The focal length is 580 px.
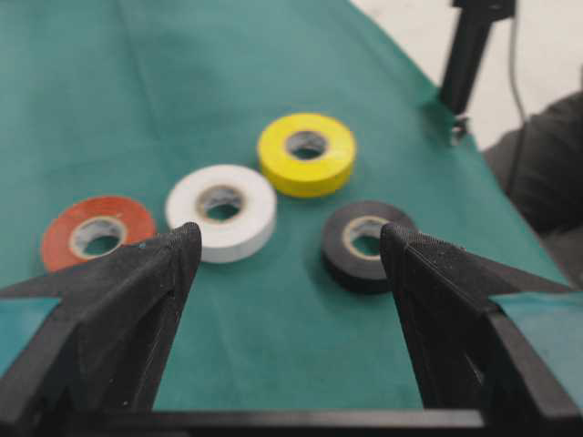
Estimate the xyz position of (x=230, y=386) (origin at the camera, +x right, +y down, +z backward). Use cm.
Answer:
(-3.2, 10.4, -34.8)

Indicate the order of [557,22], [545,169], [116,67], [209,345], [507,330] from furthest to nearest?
[557,22], [545,169], [116,67], [209,345], [507,330]

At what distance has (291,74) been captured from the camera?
0.540m

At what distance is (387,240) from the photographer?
6.18 inches

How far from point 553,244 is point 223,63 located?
0.462m

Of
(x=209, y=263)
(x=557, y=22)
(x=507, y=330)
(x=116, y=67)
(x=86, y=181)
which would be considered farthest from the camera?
(x=557, y=22)

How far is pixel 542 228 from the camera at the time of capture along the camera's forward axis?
2.577 feet

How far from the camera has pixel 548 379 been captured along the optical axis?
8.9cm

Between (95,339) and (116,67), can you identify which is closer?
(95,339)

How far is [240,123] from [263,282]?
0.536ft

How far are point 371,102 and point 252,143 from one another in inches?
4.53

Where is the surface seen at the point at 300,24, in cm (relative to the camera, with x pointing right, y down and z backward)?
(1.8, -19.5, -59.4)

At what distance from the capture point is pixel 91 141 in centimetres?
48.4

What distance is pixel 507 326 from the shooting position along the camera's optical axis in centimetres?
9.2

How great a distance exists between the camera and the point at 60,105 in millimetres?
514

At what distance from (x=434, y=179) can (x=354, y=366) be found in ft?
0.563

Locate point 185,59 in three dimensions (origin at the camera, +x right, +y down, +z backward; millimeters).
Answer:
(-93, -148, -555)

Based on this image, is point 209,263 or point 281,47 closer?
point 209,263

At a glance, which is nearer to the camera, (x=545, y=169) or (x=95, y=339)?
(x=95, y=339)

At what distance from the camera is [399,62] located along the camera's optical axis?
54.4 cm

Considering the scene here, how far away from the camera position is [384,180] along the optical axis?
1.488 ft

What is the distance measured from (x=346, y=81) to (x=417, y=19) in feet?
5.511

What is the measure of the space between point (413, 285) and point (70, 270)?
7.6 cm
